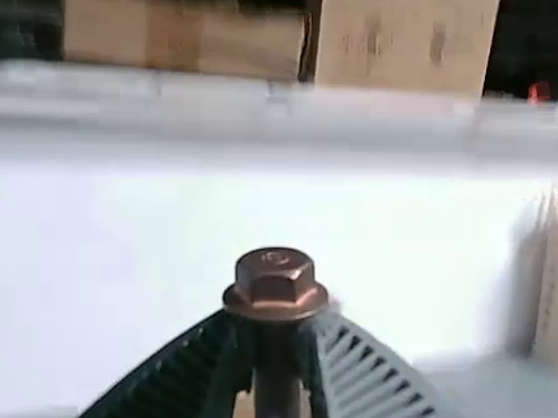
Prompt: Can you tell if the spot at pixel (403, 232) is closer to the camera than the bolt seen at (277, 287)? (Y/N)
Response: N

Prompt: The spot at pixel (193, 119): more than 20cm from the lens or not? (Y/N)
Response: Y

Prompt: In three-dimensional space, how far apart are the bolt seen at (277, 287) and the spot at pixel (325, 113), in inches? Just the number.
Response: 19.9

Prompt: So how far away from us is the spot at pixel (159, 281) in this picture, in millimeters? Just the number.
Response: 541

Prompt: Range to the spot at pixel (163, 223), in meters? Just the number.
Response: 0.532

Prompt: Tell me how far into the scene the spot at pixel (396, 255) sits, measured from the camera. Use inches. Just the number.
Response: 24.7

